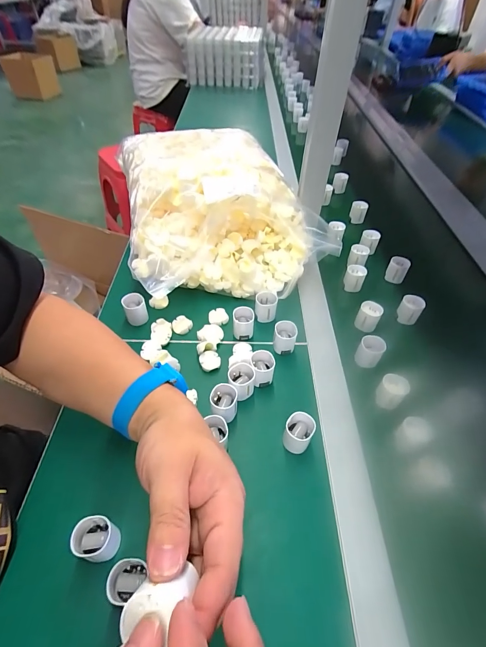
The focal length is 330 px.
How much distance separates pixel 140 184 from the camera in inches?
19.25

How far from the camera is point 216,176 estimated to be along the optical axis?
1.555 ft

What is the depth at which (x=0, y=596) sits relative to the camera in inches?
10.43

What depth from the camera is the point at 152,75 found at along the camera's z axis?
1.783 metres

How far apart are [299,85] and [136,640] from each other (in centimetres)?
171.9

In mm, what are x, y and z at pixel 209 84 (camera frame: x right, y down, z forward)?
(-140, -1008, 1386)

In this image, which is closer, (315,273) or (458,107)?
(315,273)

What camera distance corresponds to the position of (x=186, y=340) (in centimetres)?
44.8

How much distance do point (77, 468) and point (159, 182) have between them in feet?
1.226

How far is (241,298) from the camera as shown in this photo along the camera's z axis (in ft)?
1.632

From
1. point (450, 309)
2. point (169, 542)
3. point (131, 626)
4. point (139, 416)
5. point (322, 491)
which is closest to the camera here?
point (131, 626)

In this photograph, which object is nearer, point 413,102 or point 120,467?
point 120,467

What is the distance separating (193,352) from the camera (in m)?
0.431

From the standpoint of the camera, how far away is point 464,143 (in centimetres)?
148.8

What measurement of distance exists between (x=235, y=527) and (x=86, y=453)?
21.8 centimetres

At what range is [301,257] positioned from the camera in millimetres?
502

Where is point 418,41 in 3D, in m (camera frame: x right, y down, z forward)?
(0.988, -1.588, 1.852)

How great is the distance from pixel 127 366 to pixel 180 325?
0.582 ft

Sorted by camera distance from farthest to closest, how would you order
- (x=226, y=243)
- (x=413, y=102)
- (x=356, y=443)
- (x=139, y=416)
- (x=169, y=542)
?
1. (x=413, y=102)
2. (x=226, y=243)
3. (x=356, y=443)
4. (x=139, y=416)
5. (x=169, y=542)

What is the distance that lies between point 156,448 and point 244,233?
0.433 meters

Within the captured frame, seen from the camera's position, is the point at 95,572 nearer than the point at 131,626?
No

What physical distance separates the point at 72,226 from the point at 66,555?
76.3cm

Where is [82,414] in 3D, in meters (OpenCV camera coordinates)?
(-0.172, 0.098, 0.351)
